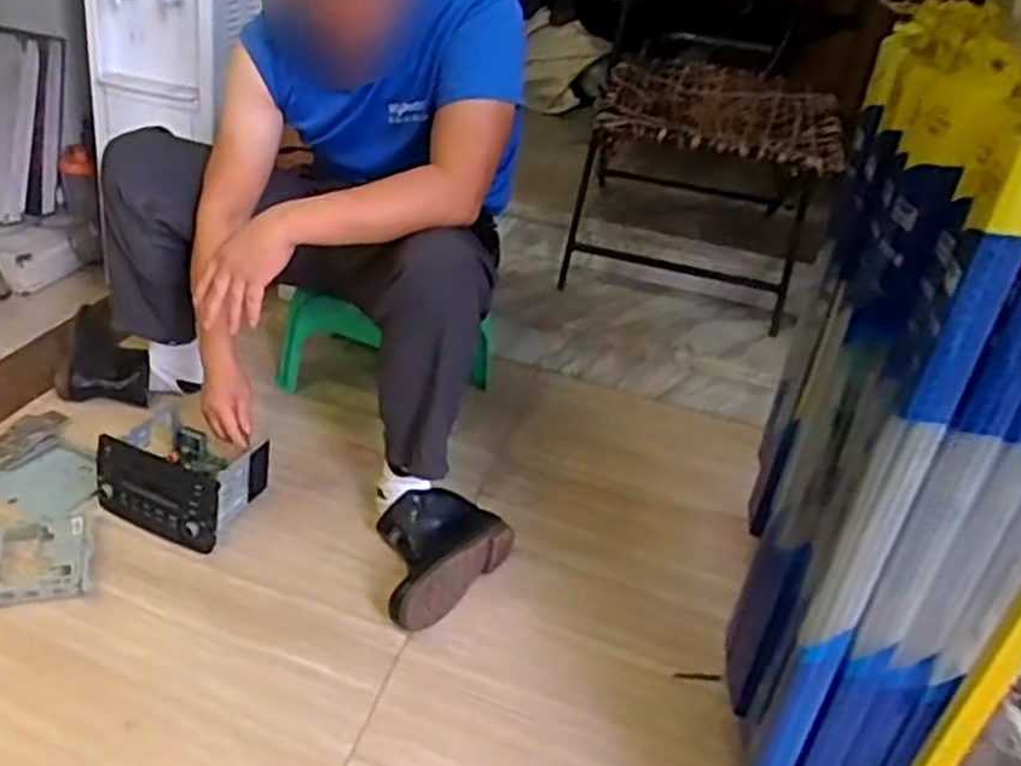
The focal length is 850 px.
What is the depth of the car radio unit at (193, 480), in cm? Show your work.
Endpoints: (100, 436), (262, 494)
Physical size ≈ 26.5 cm
Size in pixels = √((262 - 100)² + (494 - 436)²) = 172 px
Depth = focal length · physical size / size in pixels = 850 · 26.5 / 172 = 131.0 cm
